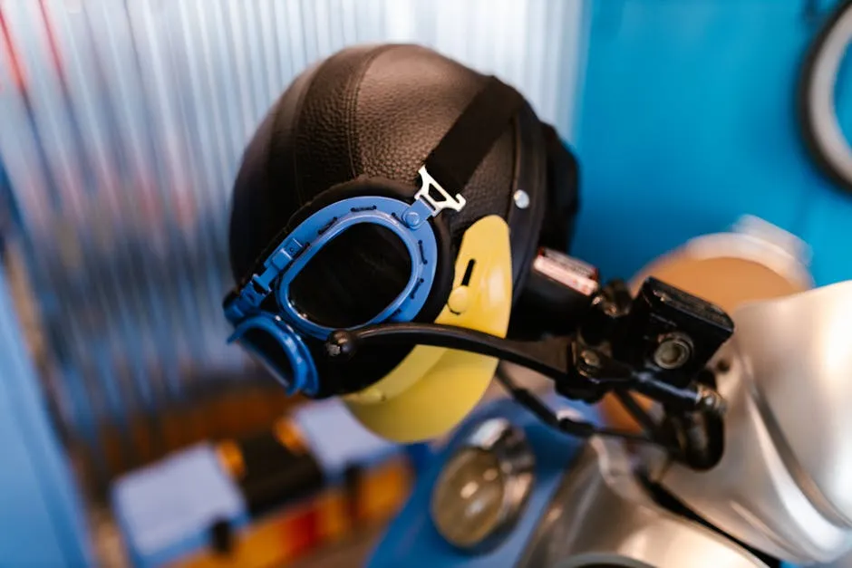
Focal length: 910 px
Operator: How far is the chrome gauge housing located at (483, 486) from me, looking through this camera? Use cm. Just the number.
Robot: 75.8
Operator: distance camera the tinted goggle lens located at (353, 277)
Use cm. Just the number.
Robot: 57.7
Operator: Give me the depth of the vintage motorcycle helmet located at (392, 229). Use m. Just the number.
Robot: 0.548
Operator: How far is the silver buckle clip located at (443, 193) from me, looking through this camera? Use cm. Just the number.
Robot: 56.0
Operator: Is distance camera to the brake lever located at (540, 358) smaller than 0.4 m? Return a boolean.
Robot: False
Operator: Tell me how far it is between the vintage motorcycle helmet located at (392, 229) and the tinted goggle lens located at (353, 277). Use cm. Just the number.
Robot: 4.8
